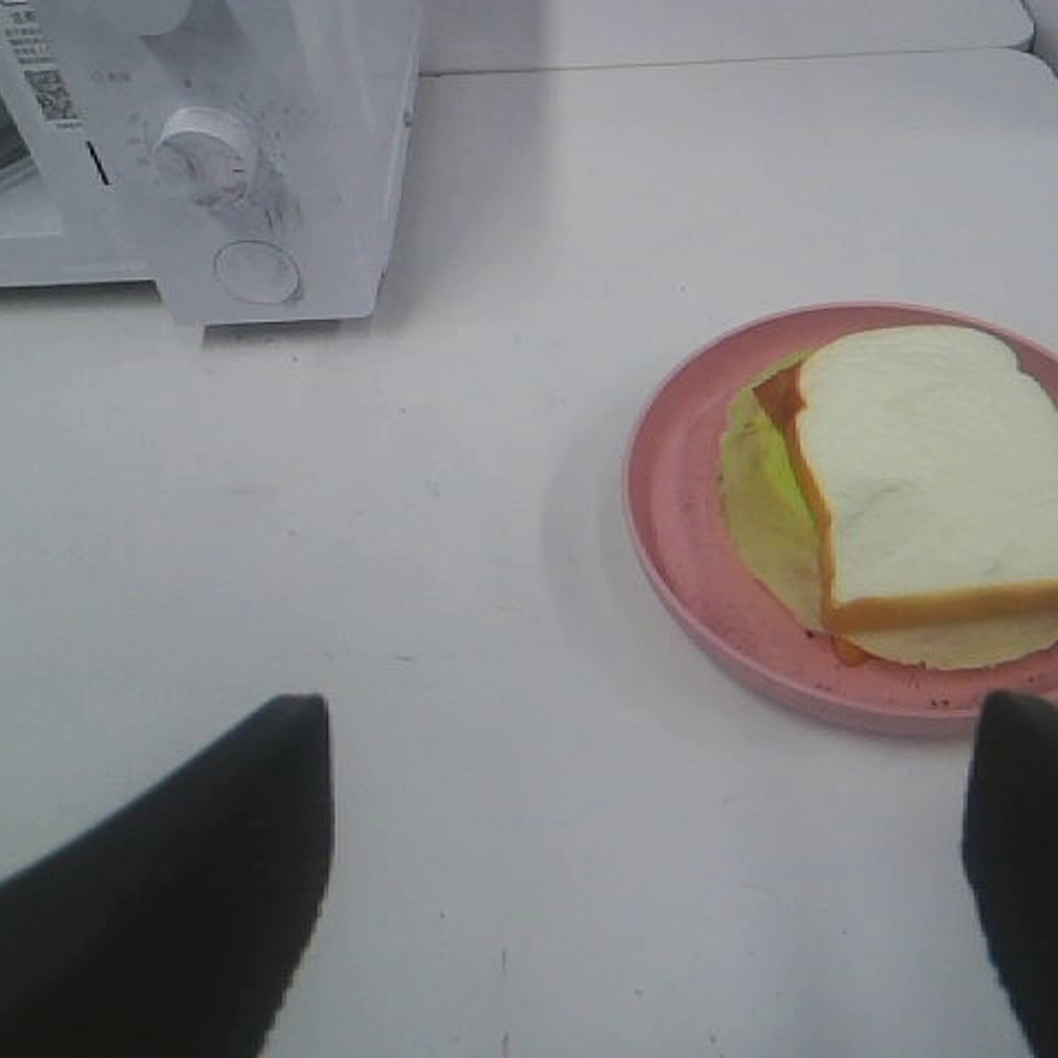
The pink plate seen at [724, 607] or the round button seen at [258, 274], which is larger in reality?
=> the pink plate
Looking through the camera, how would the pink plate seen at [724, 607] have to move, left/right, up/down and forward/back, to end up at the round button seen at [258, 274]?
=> 203mm to the left, 141mm up, 70mm forward
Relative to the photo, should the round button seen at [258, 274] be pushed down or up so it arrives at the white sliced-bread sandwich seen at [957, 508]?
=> down
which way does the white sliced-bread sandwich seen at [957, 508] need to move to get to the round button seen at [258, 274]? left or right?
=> left
